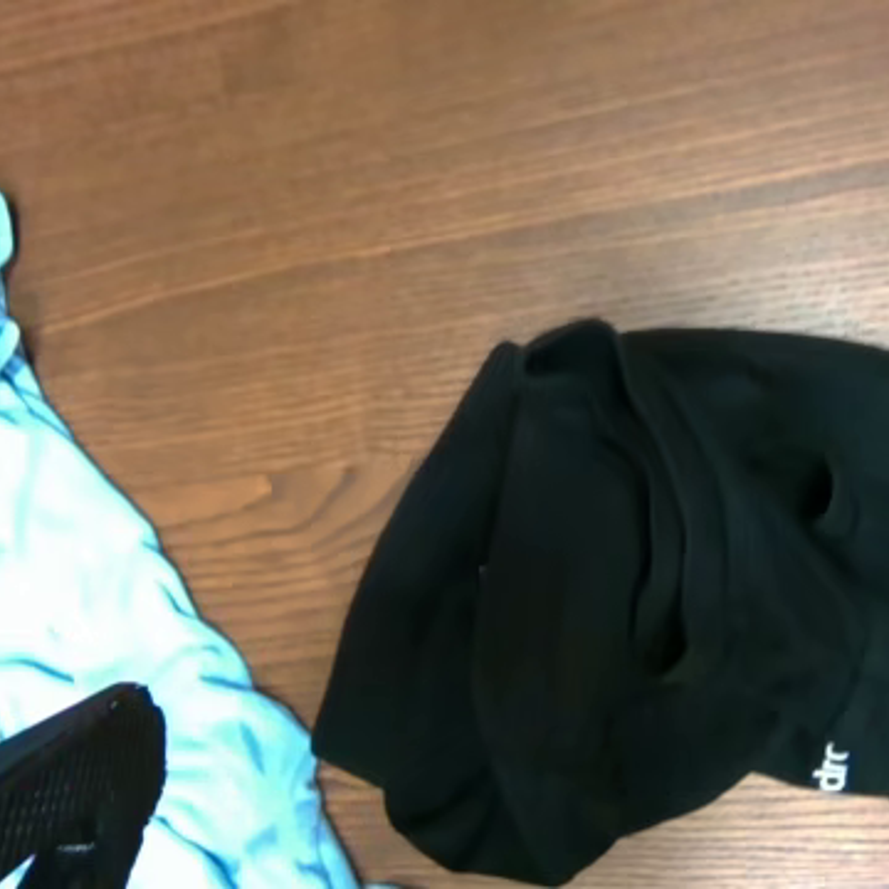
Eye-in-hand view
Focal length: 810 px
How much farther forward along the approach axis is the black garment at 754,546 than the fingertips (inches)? Along the tool axis, the black garment at 754,546 sits beyond the tool tip by 7.2 inches.
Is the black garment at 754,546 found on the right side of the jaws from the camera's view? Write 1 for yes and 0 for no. 1
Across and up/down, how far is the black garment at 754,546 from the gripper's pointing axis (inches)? The alignment correction needed for the black garment at 754,546 in the tool frame is 3.0 inches to the right and 3.7 inches down.
